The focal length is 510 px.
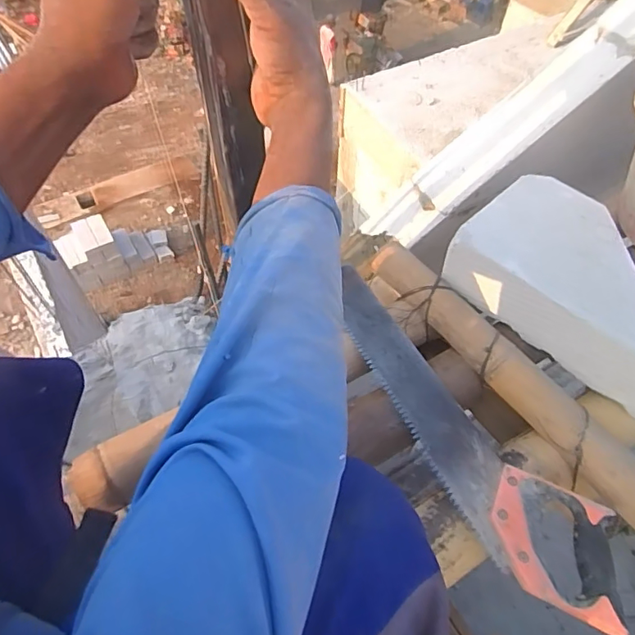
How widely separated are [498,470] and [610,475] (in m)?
0.120

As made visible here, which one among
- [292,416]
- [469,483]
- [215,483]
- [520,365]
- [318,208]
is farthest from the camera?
[520,365]

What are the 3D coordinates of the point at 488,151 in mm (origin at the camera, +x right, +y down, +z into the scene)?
(283, -274, 805)

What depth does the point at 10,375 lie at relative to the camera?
40.5 centimetres

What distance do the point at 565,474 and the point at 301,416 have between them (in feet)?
1.475

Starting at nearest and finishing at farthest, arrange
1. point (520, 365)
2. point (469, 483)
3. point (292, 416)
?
1. point (292, 416)
2. point (469, 483)
3. point (520, 365)

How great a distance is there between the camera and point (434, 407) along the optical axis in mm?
599

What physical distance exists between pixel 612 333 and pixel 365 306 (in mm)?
304

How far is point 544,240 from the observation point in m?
0.623

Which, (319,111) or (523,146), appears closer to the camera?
(319,111)

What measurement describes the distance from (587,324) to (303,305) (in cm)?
41.8

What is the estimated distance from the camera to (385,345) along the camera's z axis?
0.654 meters

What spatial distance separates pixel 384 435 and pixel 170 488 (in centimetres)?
39.9

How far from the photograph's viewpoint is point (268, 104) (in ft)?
1.212

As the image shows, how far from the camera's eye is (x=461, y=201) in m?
0.805

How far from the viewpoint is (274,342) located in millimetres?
279

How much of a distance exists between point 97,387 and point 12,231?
1.428ft

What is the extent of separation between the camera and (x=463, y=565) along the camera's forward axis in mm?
524

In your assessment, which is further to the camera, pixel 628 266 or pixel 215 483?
pixel 628 266

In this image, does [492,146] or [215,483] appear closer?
[215,483]

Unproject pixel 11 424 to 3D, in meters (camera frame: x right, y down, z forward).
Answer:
(-0.226, 0.079, 0.396)

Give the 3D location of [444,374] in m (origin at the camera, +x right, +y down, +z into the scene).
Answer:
(0.161, 0.071, 0.628)

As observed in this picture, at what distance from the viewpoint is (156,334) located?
0.748m
